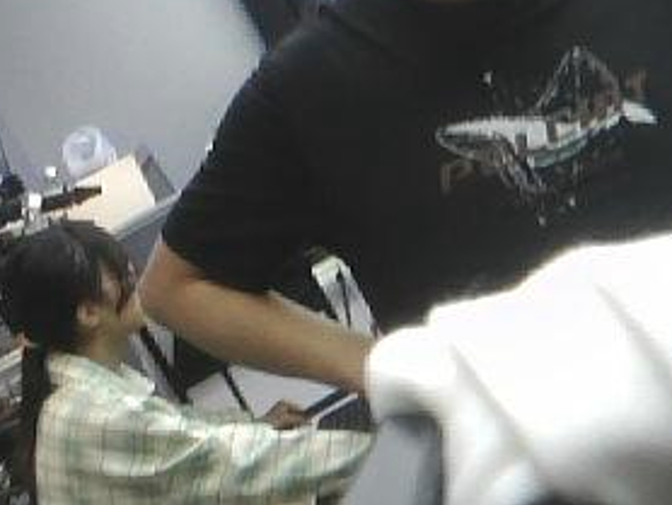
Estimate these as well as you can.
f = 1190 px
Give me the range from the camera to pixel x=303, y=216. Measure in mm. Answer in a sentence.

In camera coordinates, pixel x=303, y=216 has a depth of 993 mm.

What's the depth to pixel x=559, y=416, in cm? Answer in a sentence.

In camera coordinates, pixel x=559, y=416 has a depth of 9.9 cm.

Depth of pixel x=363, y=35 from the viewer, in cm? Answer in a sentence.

Pixel x=363, y=35 lies at roughly 92.3 cm from the camera.

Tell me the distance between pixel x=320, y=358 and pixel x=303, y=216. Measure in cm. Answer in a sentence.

Pixel x=320, y=358 and pixel x=303, y=216 sit about 12.4 cm from each other.

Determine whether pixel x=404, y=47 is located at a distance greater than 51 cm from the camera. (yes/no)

Yes.

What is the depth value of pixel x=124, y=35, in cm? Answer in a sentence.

In this image, the depth of pixel x=124, y=35 is roughly 444.6 cm.

